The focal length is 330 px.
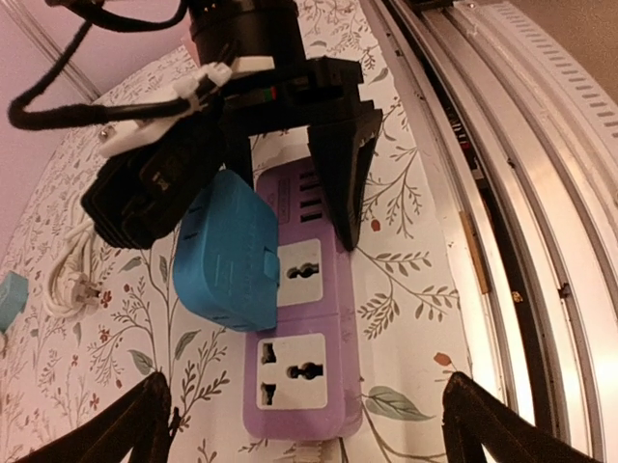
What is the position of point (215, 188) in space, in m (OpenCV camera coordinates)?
(-0.037, -0.016, 0.131)

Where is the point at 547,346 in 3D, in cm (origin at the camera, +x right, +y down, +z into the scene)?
(12.1, 6.0, 12.7)

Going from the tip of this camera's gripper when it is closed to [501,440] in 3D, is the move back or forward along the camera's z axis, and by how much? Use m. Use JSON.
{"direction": "back", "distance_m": 0.034}

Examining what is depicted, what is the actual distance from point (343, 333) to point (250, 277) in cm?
4.8

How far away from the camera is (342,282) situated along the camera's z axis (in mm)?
160

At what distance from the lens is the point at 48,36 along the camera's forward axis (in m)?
0.547

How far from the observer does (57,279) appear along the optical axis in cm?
24.4

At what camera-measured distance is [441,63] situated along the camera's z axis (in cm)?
25.2

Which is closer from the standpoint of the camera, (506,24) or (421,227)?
(421,227)

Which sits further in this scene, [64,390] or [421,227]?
[64,390]

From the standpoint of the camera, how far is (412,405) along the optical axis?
135 mm

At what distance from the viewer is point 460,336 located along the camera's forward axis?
144mm

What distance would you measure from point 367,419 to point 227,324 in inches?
3.21

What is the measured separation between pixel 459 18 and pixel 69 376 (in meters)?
0.530

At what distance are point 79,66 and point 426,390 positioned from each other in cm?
95.2

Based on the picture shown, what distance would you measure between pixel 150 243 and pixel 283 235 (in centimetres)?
8.5

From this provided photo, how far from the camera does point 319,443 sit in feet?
0.454

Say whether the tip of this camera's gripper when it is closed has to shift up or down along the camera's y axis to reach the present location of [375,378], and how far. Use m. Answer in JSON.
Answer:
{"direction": "down", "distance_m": 0.022}

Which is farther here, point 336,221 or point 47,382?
point 47,382

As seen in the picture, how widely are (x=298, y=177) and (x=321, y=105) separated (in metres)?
0.064

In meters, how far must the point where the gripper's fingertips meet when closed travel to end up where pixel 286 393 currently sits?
0.045

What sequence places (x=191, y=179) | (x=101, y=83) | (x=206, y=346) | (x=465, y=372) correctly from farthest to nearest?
(x=101, y=83) > (x=206, y=346) > (x=465, y=372) > (x=191, y=179)

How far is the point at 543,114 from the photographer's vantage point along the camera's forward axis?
0.606ft

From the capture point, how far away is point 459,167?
0.212m

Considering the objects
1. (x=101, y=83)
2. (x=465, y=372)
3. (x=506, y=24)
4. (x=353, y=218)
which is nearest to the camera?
(x=465, y=372)

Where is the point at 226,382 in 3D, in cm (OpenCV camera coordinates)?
(-4.7, 9.2, 17.6)

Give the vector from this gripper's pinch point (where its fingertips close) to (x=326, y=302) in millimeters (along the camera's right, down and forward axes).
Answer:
(9, -18, 54)
